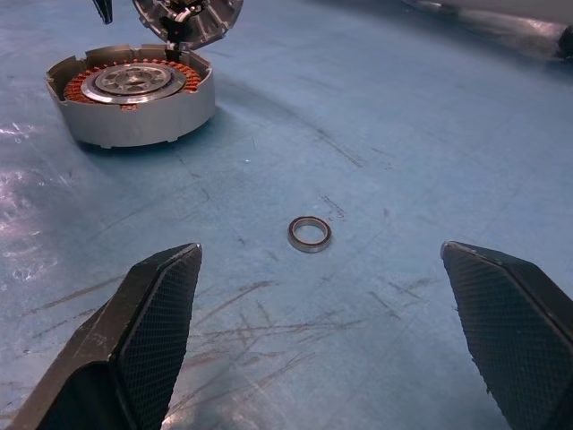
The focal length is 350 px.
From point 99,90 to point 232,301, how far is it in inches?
6.00

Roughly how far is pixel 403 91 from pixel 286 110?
4.17 inches

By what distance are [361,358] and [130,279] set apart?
0.090 m

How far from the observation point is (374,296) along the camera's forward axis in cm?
14.8

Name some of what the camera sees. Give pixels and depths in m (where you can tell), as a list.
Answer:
- lid (189, 18): 0.234 m
- tiny thin ring (309, 233)

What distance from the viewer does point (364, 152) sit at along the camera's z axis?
0.733 ft

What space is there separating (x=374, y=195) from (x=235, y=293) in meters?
0.096

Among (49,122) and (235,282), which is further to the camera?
(49,122)

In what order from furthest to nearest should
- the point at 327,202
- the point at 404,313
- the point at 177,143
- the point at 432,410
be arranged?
the point at 177,143
the point at 327,202
the point at 404,313
the point at 432,410

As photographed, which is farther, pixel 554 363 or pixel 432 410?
pixel 432 410

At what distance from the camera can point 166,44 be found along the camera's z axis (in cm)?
24.5

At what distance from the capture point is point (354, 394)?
11.9cm

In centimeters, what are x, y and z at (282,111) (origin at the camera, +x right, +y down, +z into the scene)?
(0.0, -7.5, 25.6)

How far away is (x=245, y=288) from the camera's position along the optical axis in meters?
0.147

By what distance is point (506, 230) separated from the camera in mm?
181

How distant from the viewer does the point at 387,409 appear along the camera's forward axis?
0.116m

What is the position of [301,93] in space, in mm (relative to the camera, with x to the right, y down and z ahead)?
(15, -95, 277)

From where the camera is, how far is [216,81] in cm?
28.4
